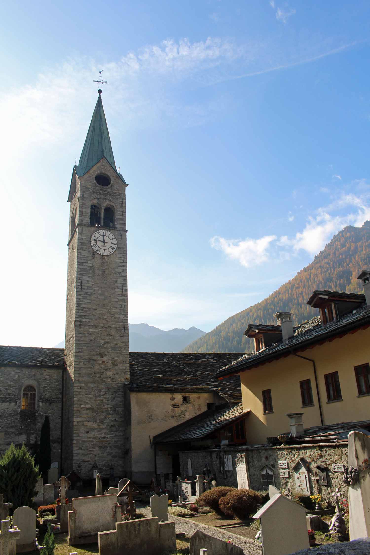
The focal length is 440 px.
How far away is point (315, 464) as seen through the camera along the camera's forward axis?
1342 centimetres

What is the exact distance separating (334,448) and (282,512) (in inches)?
227

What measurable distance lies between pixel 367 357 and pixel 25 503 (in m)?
13.7

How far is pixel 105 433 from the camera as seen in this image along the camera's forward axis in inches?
1071

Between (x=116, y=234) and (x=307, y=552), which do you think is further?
(x=116, y=234)

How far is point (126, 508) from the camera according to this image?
13711 mm

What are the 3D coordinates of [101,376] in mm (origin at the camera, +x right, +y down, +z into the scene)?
(-5343, 6343, 28406)

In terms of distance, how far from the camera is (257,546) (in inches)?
408

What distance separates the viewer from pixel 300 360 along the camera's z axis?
19609 millimetres

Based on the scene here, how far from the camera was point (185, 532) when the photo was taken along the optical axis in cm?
1271

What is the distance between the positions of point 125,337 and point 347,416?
1671cm

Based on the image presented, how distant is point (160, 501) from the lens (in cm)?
1360

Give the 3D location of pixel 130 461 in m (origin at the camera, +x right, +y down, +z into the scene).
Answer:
(-3.21, 10.87, 26.08)

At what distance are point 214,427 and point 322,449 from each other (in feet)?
34.6

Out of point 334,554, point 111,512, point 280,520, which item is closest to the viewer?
point 334,554

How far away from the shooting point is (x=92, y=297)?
1179 inches

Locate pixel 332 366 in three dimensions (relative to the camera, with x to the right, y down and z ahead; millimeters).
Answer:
(5938, 3577, 17750)

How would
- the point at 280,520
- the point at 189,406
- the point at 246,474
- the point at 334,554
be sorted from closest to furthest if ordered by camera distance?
the point at 334,554 → the point at 280,520 → the point at 246,474 → the point at 189,406

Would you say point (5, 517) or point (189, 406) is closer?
point (5, 517)

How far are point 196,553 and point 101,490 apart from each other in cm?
1145

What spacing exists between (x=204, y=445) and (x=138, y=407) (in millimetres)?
5294

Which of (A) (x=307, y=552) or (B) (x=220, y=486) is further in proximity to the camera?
(B) (x=220, y=486)

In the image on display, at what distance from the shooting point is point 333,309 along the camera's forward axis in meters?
18.5
